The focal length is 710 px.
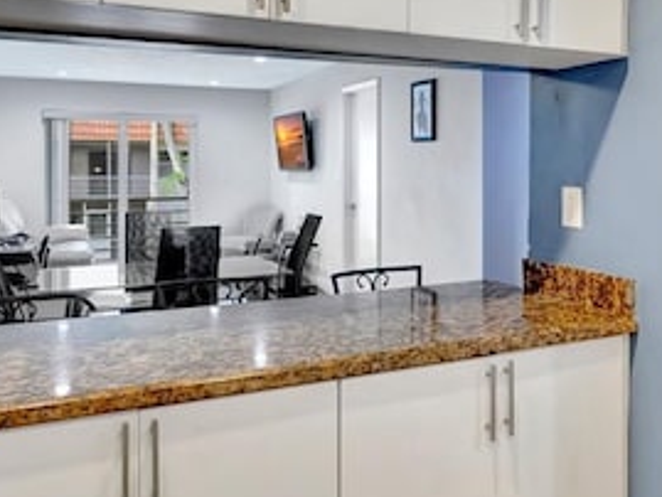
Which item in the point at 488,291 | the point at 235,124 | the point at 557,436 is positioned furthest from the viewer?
the point at 235,124

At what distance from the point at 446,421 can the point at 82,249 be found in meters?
5.91

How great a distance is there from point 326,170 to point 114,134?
117 inches

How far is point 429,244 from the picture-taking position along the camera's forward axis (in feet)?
15.0

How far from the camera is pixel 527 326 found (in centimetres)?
182

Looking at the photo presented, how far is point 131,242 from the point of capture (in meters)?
5.99

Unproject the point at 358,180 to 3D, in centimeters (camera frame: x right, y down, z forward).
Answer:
(28, -66, 675)

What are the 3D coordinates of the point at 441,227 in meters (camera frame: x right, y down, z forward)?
(0.71, -0.14, 4.41)

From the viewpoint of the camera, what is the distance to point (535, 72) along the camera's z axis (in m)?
2.25

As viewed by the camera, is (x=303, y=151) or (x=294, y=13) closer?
(x=294, y=13)

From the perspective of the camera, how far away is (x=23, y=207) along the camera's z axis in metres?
8.56

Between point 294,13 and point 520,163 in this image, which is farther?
point 520,163

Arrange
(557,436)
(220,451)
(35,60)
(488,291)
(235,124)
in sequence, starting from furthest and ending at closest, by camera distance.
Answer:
1. (235,124)
2. (35,60)
3. (488,291)
4. (557,436)
5. (220,451)

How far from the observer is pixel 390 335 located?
5.66ft

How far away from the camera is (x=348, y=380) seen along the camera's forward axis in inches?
60.7

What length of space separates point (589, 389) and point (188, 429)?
1.06m

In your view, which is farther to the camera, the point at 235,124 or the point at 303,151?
the point at 235,124

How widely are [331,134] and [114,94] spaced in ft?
10.1

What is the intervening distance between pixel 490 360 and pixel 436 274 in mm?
2810

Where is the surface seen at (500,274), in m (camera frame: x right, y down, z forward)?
(0.92, 0.13, 3.75)

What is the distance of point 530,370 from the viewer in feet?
5.78

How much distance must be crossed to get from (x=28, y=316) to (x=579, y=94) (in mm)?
3344

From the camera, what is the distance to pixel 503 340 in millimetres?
1714
